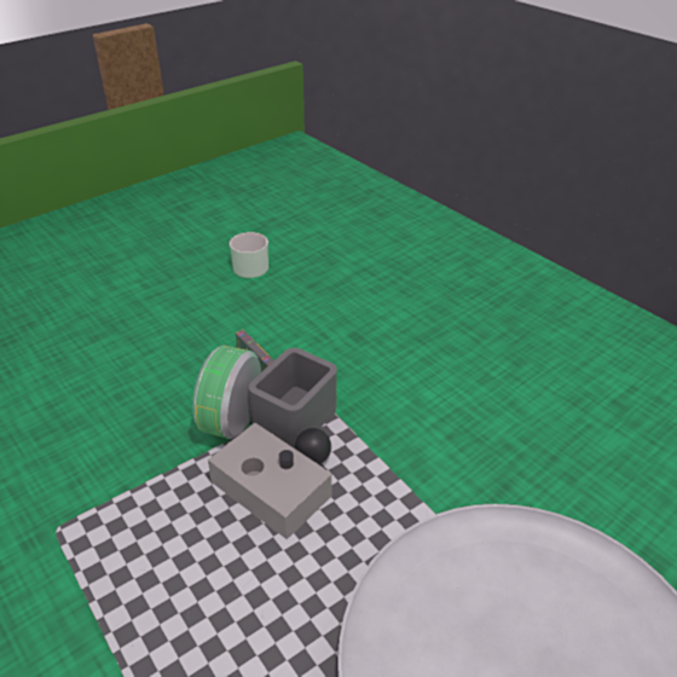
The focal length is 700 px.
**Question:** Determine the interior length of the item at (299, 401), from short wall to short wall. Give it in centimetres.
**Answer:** 6.2

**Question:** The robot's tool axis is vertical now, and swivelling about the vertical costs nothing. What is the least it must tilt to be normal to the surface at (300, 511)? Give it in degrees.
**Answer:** 89

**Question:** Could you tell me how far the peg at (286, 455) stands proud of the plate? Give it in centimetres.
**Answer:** 1.1

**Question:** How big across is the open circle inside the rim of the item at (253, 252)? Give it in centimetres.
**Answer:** 4.5

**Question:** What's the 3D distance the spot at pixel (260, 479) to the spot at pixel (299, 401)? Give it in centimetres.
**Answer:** 8.1

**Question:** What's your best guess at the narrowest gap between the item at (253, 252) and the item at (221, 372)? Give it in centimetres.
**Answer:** 21.0

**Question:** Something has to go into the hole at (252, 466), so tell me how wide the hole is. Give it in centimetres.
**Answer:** 2.0

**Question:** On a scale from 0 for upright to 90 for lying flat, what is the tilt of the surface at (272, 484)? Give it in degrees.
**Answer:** 90

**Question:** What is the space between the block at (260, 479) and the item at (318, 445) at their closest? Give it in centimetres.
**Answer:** 0.5

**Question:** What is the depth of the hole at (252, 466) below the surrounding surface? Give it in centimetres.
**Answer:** 1.9

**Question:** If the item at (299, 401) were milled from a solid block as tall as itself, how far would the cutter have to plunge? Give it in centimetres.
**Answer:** 4.8

